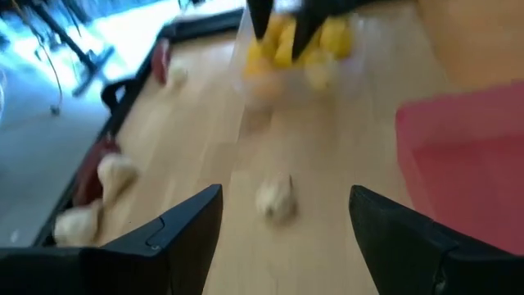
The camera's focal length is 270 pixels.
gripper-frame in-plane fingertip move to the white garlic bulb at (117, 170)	8.5 inches left, 3.8 inches down
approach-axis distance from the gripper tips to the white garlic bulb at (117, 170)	9.4 inches
